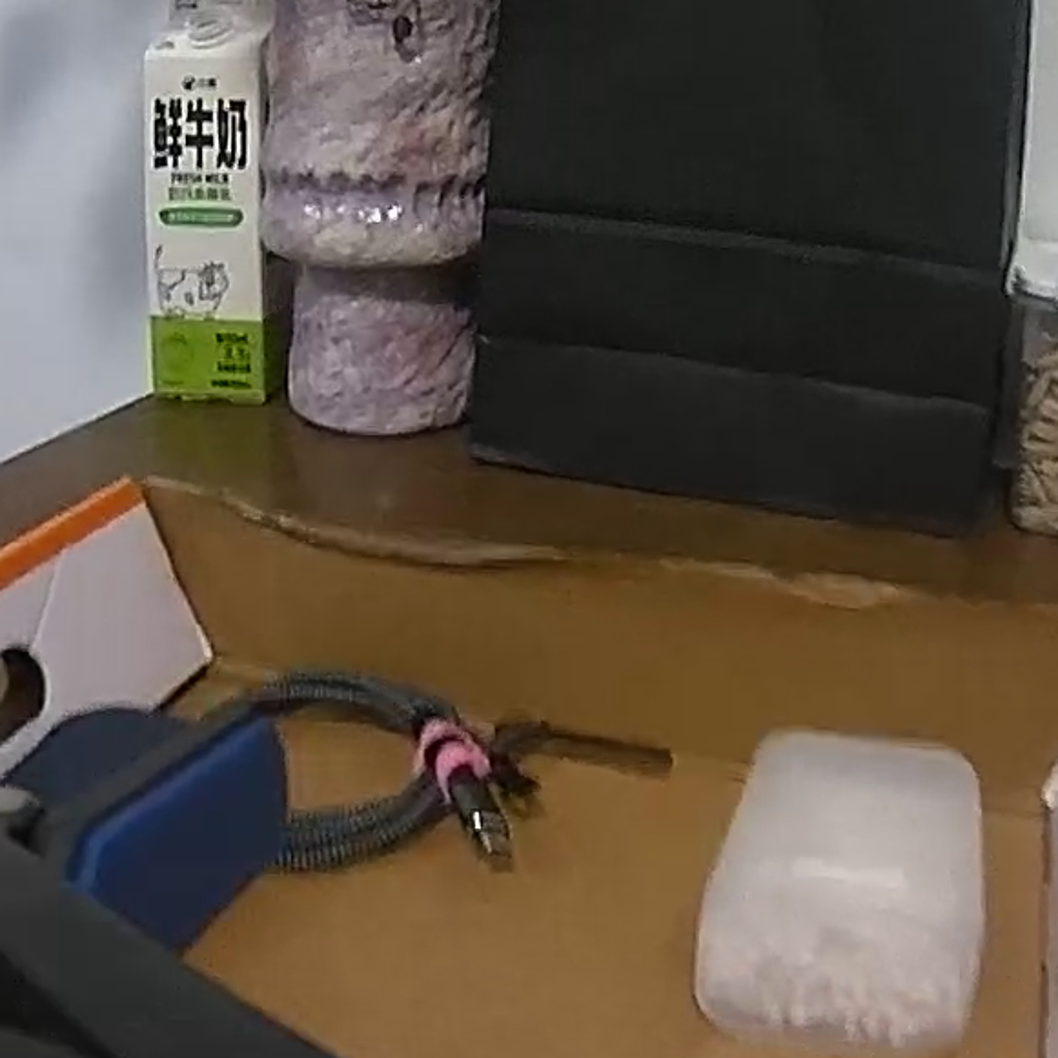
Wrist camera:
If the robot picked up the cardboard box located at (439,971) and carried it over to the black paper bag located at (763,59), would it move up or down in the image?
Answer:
up
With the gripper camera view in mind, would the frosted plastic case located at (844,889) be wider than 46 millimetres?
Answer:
yes
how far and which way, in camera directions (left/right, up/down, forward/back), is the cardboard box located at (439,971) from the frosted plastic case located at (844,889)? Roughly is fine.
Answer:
101 millimetres to the left; 33 millimetres down; 20 millimetres forward
